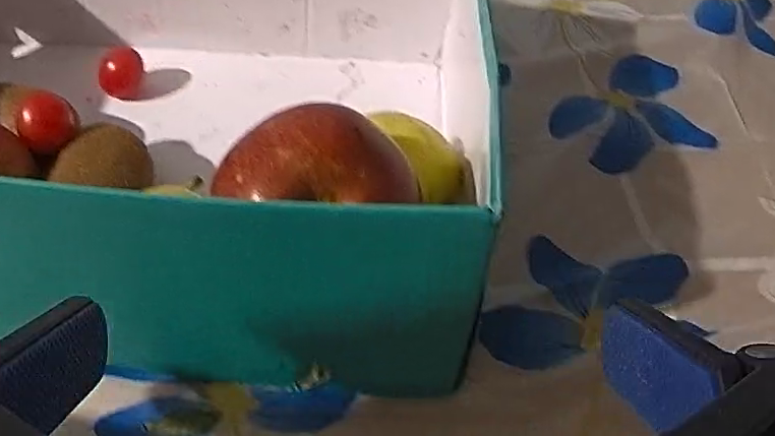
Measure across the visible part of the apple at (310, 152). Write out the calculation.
True span ≈ 5.5 cm
Edges: (228, 152), (402, 152)
Span in pixels = 402 − 228 = 174 px
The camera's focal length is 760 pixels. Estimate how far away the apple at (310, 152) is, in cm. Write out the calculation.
Distance from the camera = focal length × true span ÷ span in pixels = 760 × 5.5 ÷ 174 = 24.0 cm
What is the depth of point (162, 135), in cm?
37.4
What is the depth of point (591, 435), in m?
0.259
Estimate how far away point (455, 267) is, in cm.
21.5
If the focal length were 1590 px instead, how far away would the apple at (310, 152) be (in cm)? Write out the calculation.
Distance from the camera = focal length × true span ÷ span in pixels = 1590 × 5.5 ÷ 174 = 50.3 cm
